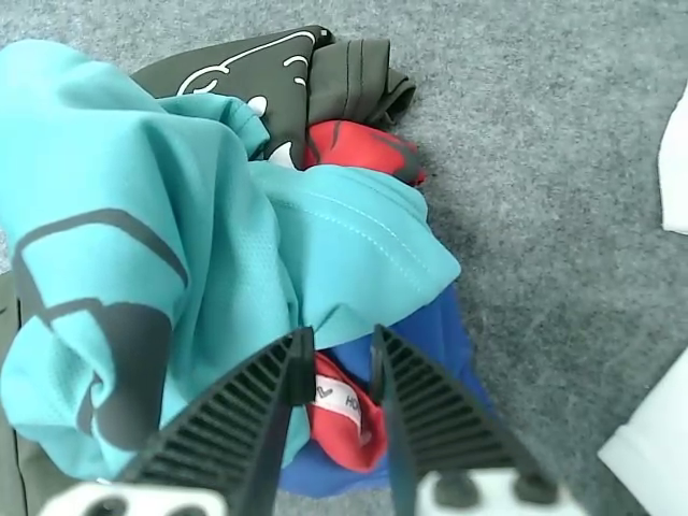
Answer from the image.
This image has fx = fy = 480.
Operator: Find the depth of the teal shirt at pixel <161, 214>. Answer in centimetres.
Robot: Roughly 11.6 cm.
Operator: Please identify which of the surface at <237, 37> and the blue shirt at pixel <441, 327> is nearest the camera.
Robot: Pretty sure it's the blue shirt at pixel <441, 327>.
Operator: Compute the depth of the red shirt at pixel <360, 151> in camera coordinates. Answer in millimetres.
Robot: The depth is 196 mm.
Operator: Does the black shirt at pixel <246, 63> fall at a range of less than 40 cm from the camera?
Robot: Yes
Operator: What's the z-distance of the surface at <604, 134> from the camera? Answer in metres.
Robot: Depth: 0.245 m.
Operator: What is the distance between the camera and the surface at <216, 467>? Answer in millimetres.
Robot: Looks like 84 mm.
